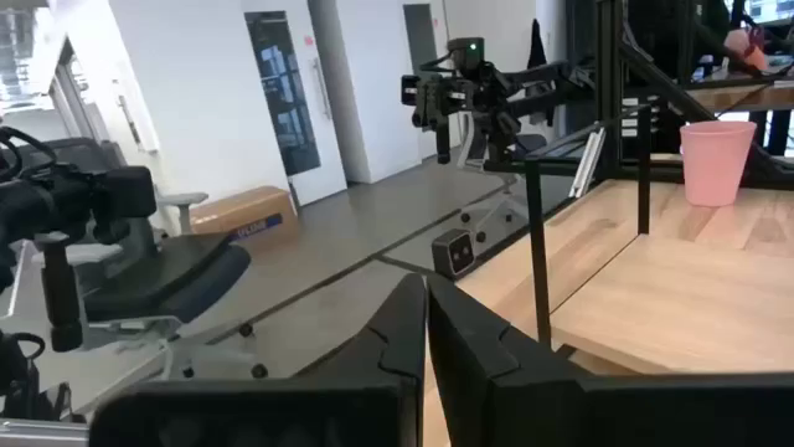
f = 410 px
**Question:** In the image, is the pink cup down or up with respect to the handle?
**Answer:** down

**Question:** Horizontally in the photo, is the path from the handle to the pink cup to the right or to the left?
**Answer:** right

**Question:** Does the pink cup lie closer to the camera than the handle, or farther from it?
**Answer:** closer

